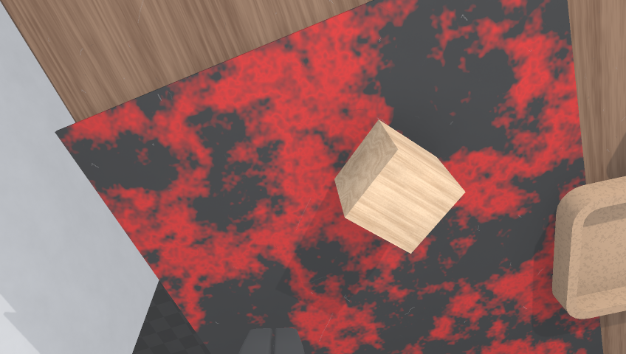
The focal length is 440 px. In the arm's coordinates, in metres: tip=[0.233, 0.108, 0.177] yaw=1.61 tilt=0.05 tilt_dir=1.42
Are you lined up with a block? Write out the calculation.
Block: at (396, 188)
Where the gripper would land: (274, 148)
Gap right in the image ≈ 0.067 m
Gap up in the image ≈ -0.006 m
Image right, in the arm's axes = (cos(yaw), sin(yaw)) = (cos(1.61), sin(1.61)) = (-0.039, 0.999)
Image up, in the arm's axes = (-sin(yaw), cos(yaw)) = (-0.999, -0.039)
Move = gap right × image right + gap up × image up = 0.067 × (-0.039, 0.999) + (-0.006) × (-0.999, -0.039) = (0.003, 0.067) m
Target = tip + move = (0.233, 0.108) + (0.003, 0.067) = (0.236, 0.175) m
Distance to move = √(0.003² + 0.067²) = 0.067 m
Lined up (within 0.02 m)? 0.067 ≥ 0.02, so no
